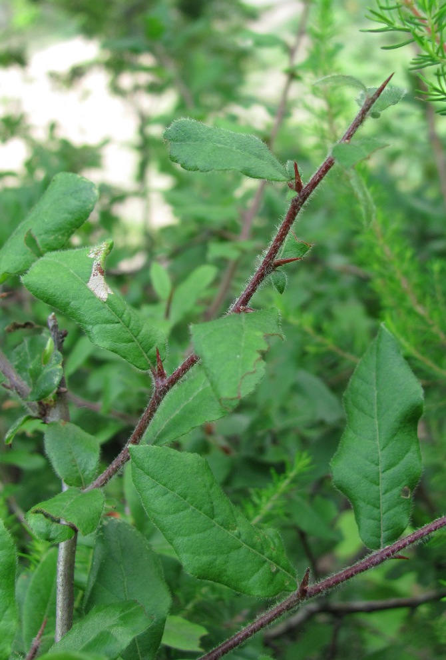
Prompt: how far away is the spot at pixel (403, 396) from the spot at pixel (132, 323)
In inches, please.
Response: approximately 2 inches

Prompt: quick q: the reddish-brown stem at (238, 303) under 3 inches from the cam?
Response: no

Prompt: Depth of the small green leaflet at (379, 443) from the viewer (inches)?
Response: approximately 7 inches

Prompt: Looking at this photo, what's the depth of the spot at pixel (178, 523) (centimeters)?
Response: approximately 17 centimeters

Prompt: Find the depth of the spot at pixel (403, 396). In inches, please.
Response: approximately 7 inches

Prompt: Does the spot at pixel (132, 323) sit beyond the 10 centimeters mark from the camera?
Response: yes

